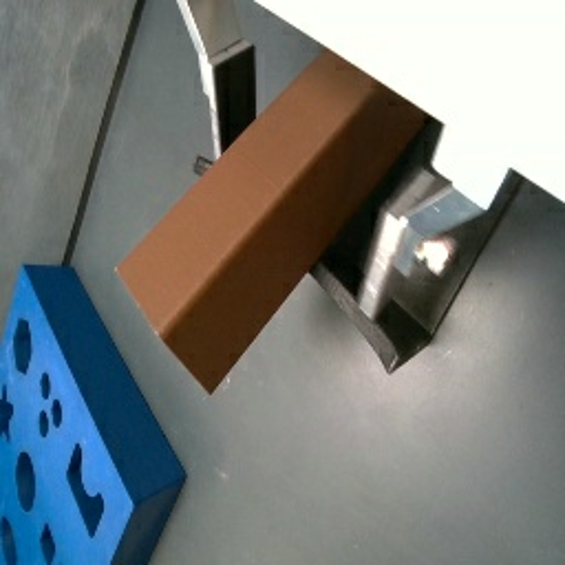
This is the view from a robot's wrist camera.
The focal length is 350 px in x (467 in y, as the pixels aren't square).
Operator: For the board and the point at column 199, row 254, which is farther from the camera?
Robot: the board
